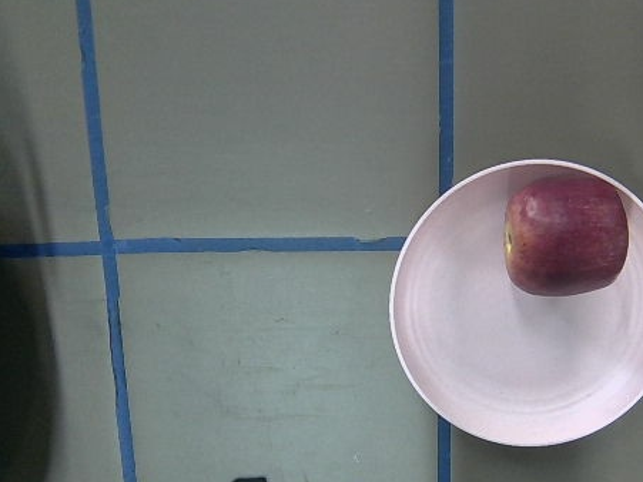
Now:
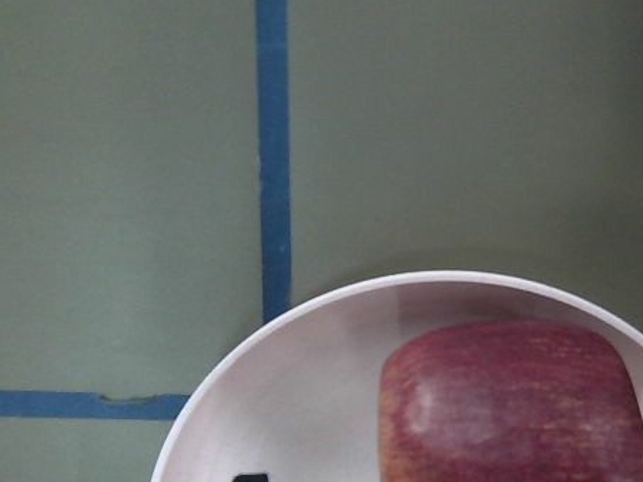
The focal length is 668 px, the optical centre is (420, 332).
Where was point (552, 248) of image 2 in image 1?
[581, 155]
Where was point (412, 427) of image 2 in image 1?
[529, 214]
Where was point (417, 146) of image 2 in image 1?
[515, 107]
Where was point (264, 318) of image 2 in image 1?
[441, 192]
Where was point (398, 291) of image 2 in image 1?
[509, 172]
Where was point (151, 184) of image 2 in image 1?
[387, 130]
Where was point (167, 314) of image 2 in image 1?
[392, 195]
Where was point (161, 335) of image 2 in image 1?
[388, 206]
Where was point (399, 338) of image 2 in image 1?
[509, 199]
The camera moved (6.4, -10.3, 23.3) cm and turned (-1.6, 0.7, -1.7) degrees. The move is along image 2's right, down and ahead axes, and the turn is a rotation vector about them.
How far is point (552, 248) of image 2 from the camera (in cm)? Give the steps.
In image 1: (581, 155)
Lens distortion: small
With the camera's turn undone = (581, 155) rotated by (1.6, -0.7, 1.7) degrees = (579, 140)
Shift in y = 140 − 248 = -108 px
Pixels from centre = 140 − 332 = -192 px
Depth = (focal length × move down − pixels from centre × move ahead) ÷ shift = (668 × (-10.3) − (-192) × 23.3) ÷ (-108) = (-6880.4 − (-4473.6)) ÷ (-108) = -2406.8 ÷ (-108) = 22.3 cm
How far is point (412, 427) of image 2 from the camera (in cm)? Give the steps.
In image 1: (529, 214)
Lens distortion: small
With the camera's turn undone = (529, 214) rotated by (1.6, -0.7, 1.7) degrees = (525, 198)
Shift in y = 198 − 427 = -229 px
Pixels from centre = 198 − 332 = -134 px
Depth = (focal length × move down − pixels from centre × move ahead) ÷ shift = (668 × (-10.3) − (-134) × 23.3) ÷ (-229) = (-6880.4 − (-3122.2)) ÷ (-229) = -3758.2 ÷ (-229) = 16.4 cm
